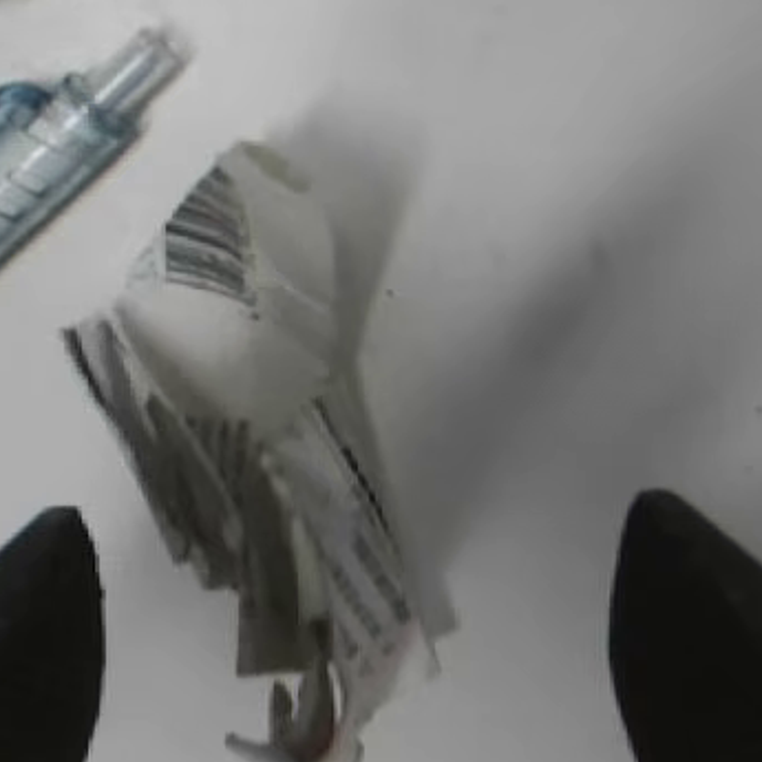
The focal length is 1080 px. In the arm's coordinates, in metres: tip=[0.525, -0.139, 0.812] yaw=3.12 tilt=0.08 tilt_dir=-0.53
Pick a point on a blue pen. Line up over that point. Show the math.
Blue pen: at (34, 146)
Where the gripper would land: (372, 430)
Gap right in the picture ≈ -0.044 m
Gap up in the picture ≈ 0.041 m
Picture right, in the arm's axes = (cos(yaw), sin(yaw)) = (cos(3.12), sin(3.12)) = (-1.000, 0.022)
Picture up, in the arm's axes = (-sin(yaw), cos(yaw)) = (-0.022, -1.000)
Move = gap right · picture right + gap up · picture up = -0.044 · (-1.000, 0.022) + 0.041 · (-0.022, -1.000) = (0.043, -0.042) m
New position = tip + move = (0.525, -0.139) + (0.043, -0.042) = (0.568, -0.181) m
Length of the move = √(0.043² + (-0.042)²) = 0.060 m
Already lined up (within 0.02 m)? 0.060 ≥ 0.02, so no
